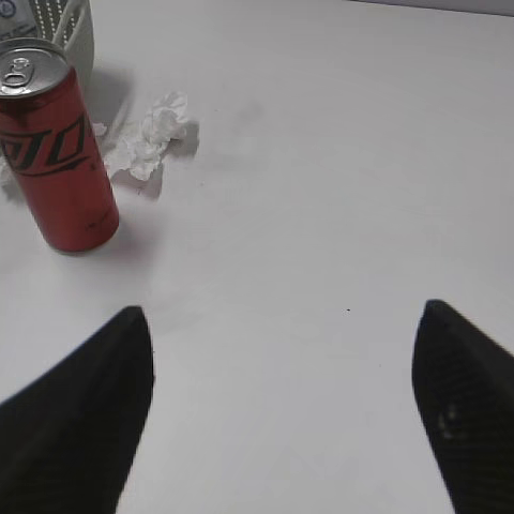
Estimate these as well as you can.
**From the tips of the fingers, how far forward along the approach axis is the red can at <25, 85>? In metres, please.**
0.194

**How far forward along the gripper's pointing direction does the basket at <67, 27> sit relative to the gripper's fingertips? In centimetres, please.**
39.1

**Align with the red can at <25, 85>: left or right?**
left

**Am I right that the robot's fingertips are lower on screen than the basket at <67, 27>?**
yes

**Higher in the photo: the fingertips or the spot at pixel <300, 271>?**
the spot at pixel <300, 271>

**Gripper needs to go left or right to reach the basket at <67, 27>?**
left

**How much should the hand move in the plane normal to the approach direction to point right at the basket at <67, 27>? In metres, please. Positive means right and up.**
(-0.179, 0.049)

